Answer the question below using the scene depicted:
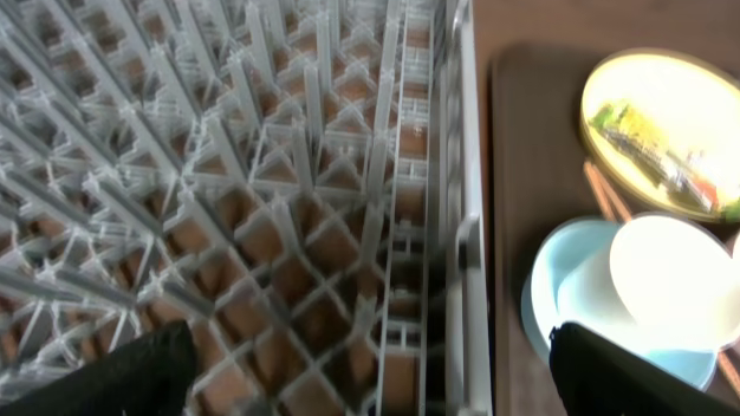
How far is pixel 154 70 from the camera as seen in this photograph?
359 mm

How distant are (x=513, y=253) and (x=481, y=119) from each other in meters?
0.13

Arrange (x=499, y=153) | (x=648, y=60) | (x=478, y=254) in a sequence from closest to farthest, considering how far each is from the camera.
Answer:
(x=478, y=254), (x=499, y=153), (x=648, y=60)

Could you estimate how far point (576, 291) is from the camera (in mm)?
243

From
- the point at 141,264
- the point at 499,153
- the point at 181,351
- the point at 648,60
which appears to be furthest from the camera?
the point at 648,60

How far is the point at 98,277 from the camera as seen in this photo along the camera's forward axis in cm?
27.1

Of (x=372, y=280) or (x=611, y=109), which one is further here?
(x=611, y=109)

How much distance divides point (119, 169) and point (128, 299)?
0.11m

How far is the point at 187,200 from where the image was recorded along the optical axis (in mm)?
231

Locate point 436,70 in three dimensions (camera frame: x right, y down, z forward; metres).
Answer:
(0.063, -0.129, 0.359)

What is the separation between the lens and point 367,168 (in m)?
0.33

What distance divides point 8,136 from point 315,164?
0.745 ft

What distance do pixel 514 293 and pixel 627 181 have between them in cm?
14.4

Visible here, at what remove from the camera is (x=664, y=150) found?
33.5cm

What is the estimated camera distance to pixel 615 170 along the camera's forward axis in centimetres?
32.8

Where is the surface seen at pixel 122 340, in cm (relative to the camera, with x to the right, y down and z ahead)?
(-17.1, 9.2, 26.2)

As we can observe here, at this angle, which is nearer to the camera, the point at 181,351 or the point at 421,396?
the point at 181,351

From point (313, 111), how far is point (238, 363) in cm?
20.0

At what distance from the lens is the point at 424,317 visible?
274 millimetres

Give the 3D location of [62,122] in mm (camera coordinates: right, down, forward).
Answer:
(-210, -58, 258)

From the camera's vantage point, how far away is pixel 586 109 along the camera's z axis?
0.36 meters

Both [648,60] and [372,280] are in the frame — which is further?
[648,60]

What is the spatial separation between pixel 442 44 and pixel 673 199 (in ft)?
0.79
